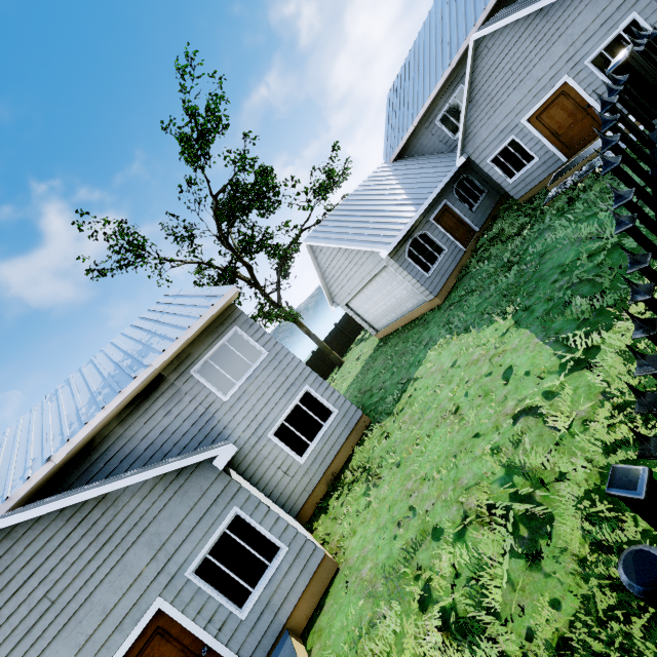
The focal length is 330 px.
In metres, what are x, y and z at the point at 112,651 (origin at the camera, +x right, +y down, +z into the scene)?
(-3.55, 5.31, 5.40)

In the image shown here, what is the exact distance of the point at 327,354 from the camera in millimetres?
24016

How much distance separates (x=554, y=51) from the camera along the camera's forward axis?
1023 centimetres

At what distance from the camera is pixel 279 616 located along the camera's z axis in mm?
6250

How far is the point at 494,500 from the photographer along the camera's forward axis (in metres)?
4.99

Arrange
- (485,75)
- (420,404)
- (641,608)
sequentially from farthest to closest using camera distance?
(485,75) → (420,404) → (641,608)

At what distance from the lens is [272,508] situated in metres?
6.97

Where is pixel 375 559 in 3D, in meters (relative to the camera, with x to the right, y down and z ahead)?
(0.87, 4.30, 6.10)

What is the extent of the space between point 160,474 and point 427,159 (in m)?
18.5

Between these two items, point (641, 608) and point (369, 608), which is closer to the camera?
point (641, 608)

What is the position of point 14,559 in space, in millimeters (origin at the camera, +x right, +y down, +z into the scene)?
(-5135, 3790, 5379)

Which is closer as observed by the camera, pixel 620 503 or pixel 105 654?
pixel 620 503

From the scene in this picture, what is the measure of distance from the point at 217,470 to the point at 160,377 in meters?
4.16

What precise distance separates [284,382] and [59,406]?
24.3 feet

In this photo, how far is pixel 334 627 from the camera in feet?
18.9

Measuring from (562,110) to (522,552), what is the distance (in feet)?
44.7

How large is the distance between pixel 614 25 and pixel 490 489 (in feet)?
42.4

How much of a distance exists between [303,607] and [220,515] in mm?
2418

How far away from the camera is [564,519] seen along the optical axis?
4.14 meters

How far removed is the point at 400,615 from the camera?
16.3 feet

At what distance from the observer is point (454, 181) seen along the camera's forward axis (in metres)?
16.5

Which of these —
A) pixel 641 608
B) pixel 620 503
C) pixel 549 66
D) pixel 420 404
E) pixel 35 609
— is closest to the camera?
pixel 641 608

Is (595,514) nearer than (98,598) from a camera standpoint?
Yes
